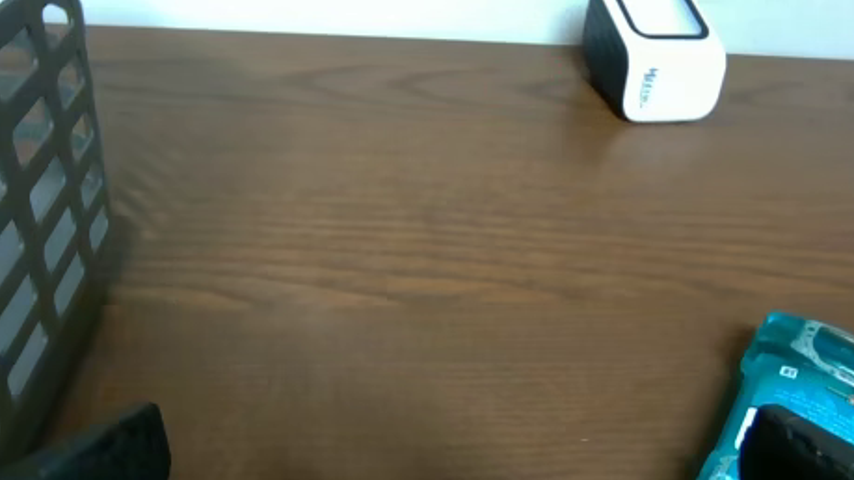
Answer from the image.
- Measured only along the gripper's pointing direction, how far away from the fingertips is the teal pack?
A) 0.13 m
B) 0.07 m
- A) 0.13 m
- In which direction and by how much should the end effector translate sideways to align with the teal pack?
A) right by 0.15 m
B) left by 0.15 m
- A) right by 0.15 m
